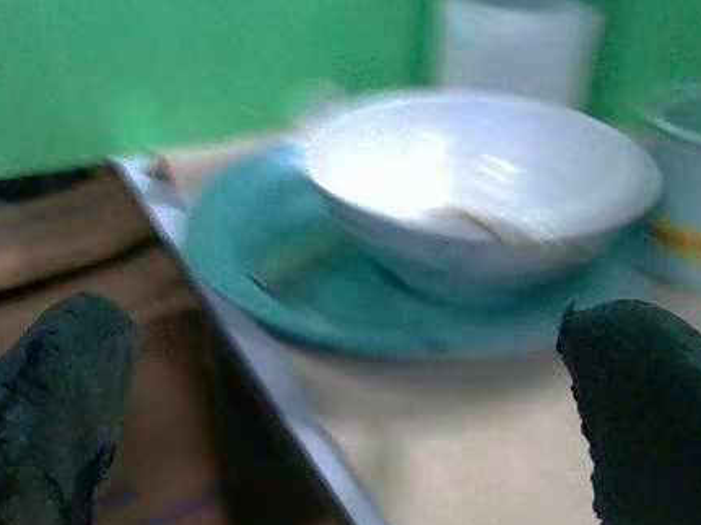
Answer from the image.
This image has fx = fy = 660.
<question>Say the depth of the point at (x=103, y=325). Measure in inches. A rough figure will do. Just the number.</question>
<answer>3</answer>
<question>How far from the camera would you say the point at (x=165, y=44) is, in inches? A rough figure will do. Just the number.</question>
<answer>18</answer>
<question>Please tell me the depth of the point at (x=30, y=199) as seen from the camera. Measure in inches. A rough figure will do. Just the number.</question>
<answer>31</answer>
